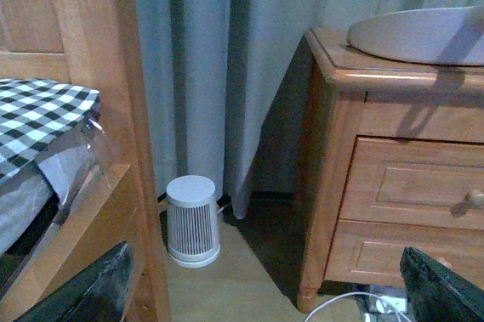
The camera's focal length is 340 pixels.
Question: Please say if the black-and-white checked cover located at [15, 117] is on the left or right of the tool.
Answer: The answer is left.

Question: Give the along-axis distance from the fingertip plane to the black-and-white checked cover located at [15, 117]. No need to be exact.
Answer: 7 in or so.

